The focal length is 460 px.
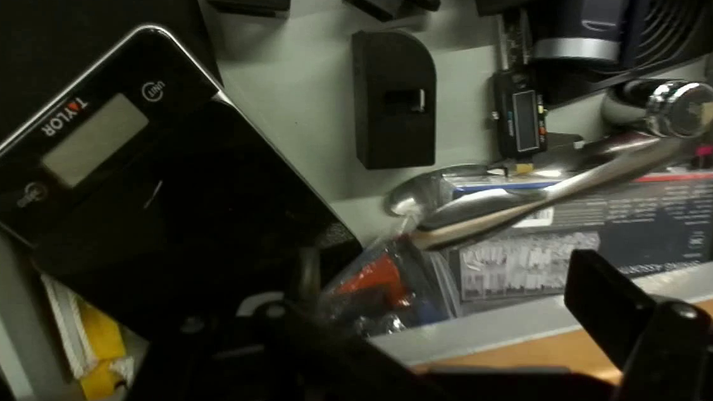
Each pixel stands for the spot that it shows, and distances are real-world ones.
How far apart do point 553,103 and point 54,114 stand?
31.1 centimetres

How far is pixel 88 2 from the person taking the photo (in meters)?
0.25

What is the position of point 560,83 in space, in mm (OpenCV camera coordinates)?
(139, -80, 315)

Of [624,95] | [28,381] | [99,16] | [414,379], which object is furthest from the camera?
[624,95]

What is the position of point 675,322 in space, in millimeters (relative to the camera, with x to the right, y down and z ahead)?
(76, 29, 110)

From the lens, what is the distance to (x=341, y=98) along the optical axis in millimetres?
313

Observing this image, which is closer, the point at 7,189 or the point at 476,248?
the point at 7,189

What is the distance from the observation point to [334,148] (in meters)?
0.32

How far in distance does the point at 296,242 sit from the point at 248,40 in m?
0.13

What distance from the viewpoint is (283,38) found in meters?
0.30

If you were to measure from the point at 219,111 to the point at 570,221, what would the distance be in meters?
0.24

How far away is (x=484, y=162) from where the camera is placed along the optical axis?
33.7cm

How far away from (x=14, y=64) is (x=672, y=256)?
444mm

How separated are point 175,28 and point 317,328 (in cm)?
22.2

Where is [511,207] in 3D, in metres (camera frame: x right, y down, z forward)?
(0.100, 0.004, 0.298)

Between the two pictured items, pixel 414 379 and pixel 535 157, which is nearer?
pixel 414 379

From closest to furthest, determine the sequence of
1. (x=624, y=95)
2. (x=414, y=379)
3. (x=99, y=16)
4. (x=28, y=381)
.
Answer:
(x=414, y=379)
(x=99, y=16)
(x=28, y=381)
(x=624, y=95)

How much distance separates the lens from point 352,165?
0.33 metres

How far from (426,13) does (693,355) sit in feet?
0.87

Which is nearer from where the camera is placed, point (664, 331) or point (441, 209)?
point (664, 331)

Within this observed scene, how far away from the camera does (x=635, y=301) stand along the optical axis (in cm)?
12.5

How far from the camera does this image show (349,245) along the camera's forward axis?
0.31 metres

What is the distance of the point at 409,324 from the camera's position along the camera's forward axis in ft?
1.00
